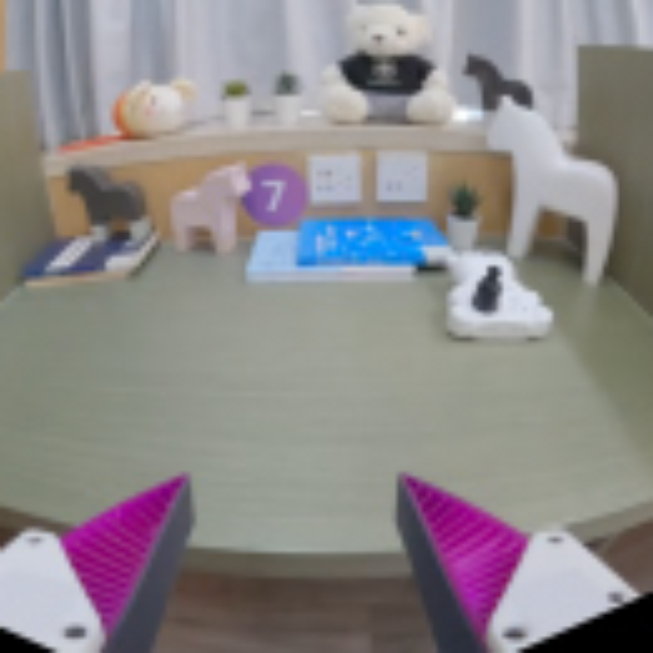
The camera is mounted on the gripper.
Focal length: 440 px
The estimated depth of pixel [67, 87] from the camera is 966 millimeters.
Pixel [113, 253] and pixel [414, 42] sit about 658 millimeters from each other.
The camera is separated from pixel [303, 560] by 288 millimeters.
